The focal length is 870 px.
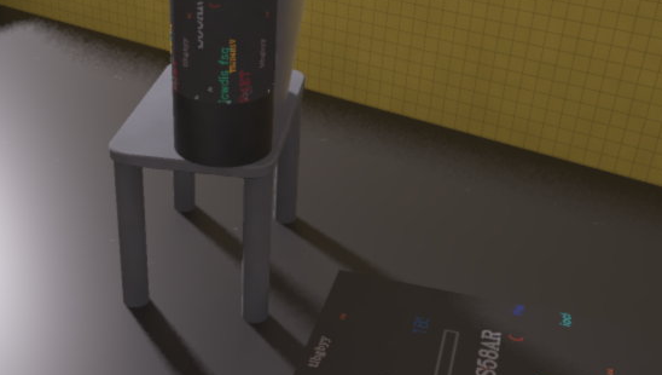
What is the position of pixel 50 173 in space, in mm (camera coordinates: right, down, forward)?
(-240, -12, 729)

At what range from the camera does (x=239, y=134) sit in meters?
0.496

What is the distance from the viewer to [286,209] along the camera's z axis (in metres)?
0.677

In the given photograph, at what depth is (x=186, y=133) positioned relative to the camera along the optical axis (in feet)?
1.640

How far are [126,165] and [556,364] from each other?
0.275m

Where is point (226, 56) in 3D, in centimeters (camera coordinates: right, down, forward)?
(-5.7, -7.1, 47.1)

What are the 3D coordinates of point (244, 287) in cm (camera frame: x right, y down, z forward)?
(-5.6, 6.4, 55.8)

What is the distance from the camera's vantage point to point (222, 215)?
2.252ft

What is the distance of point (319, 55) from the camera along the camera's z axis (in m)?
0.904

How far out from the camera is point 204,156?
1.643 feet

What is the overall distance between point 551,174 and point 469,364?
33.5 centimetres

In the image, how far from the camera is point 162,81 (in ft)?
2.008

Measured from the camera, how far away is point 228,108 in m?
0.486

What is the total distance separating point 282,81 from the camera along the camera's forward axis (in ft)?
1.892
